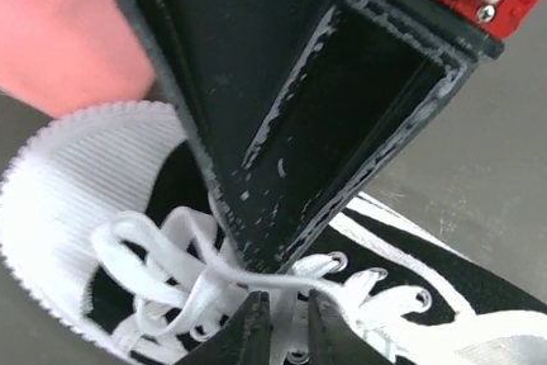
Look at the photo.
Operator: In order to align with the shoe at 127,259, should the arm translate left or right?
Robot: Easy: left.
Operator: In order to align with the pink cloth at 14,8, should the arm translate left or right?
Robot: Easy: left.
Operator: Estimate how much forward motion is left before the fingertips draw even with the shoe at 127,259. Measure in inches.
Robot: Close to 0.3 inches.
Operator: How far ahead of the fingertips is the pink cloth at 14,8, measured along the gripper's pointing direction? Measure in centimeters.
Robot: Around 10.4 centimeters to go.
